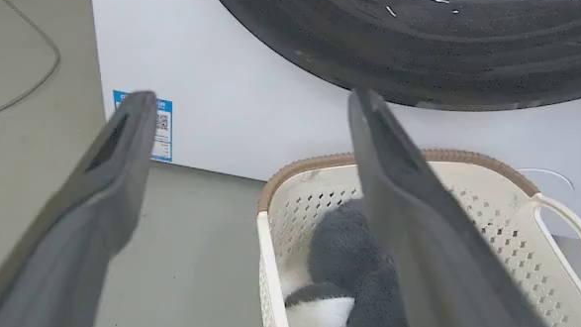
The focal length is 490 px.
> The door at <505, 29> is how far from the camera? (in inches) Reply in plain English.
The z-distance from the camera to the door at <505, 29> is 15.7 in.
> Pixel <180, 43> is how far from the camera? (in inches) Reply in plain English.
The z-distance from the camera to pixel <180, 43> is 18.4 in.
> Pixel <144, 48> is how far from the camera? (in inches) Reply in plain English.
The z-distance from the camera to pixel <144, 48> is 18.8 in.
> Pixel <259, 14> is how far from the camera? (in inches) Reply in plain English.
The z-distance from the camera to pixel <259, 14> is 15.5 in.
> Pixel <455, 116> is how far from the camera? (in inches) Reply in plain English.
The z-distance from the camera to pixel <455, 116> is 19.9 in.
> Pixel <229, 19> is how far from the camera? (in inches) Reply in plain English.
The z-distance from the camera to pixel <229, 19> is 17.3 in.
